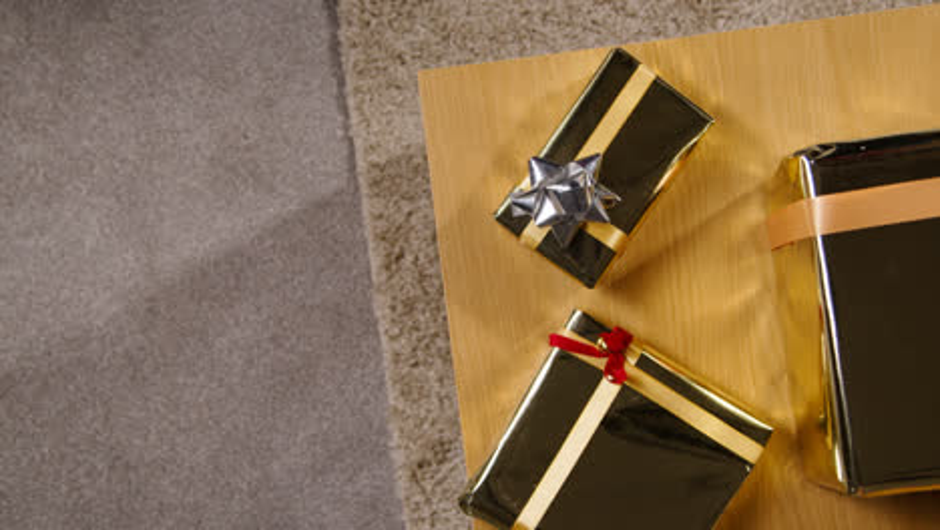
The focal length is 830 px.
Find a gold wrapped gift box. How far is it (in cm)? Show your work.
Location: (625, 163)
Opposite edges: (559, 266), (657, 77)
Span in the image = √((657 - 559)² + (266 - 77)²) = 213 px
Physical span ≈ 17.2 cm
Distance = focal length · physical span / span in the image = 830 · 17.2 / 213 = 67.0 cm
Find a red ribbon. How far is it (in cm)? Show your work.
Location: (601, 350)
Opposite edges: (549, 336), (625, 358)
Span in the image = √((625 - 549)² + (358 - 336)²) = 79 px
Physical span ≈ 6.5 cm
Distance = focal length · physical span / span in the image = 830 · 6.5 / 79 = 68.3 cm
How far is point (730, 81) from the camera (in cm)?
72.1
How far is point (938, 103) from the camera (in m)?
0.709
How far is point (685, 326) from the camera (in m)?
0.726
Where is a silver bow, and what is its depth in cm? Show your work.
Location: (563, 195)
Opposite edges: (511, 197), (617, 195)
Span in the image = √((617 - 511)² + (197 - 195)²) = 106 px
Physical span ≈ 8.3 cm
Distance = focal length · physical span / span in the image = 830 · 8.3 / 106 = 65.0 cm
